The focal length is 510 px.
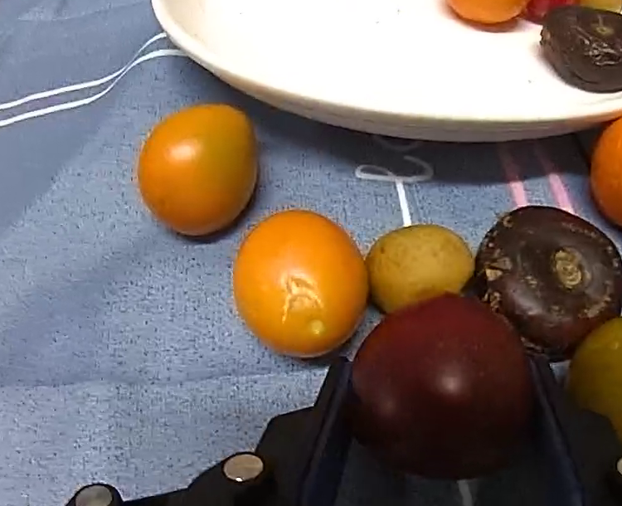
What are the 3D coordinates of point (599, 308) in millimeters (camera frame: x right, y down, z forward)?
(71, 14, 112)

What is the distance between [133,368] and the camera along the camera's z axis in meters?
0.14

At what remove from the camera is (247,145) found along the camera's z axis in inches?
5.98

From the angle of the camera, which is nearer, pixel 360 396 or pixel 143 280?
pixel 360 396

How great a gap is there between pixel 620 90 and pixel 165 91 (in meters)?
0.18

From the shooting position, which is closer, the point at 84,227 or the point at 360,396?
the point at 360,396

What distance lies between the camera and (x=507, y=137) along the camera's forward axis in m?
0.14

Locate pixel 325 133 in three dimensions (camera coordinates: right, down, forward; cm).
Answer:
(0.4, -4.2, 17.6)

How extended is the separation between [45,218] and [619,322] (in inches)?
7.34

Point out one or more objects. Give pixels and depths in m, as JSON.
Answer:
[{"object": "white plate", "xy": [297, 31], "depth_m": 0.207}, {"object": "small tan fruit", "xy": [418, 267], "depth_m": 0.123}, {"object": "tabletop", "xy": [30, 364], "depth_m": 0.141}, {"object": "dark red plum", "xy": [443, 384], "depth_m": 0.091}]

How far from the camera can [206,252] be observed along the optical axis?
15.6cm

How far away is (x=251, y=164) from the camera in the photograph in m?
0.15

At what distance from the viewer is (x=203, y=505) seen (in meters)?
0.07

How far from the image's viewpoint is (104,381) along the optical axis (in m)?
0.14

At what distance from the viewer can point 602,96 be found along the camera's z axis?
166 mm

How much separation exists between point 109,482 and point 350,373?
75mm

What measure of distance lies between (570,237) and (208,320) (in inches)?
4.07
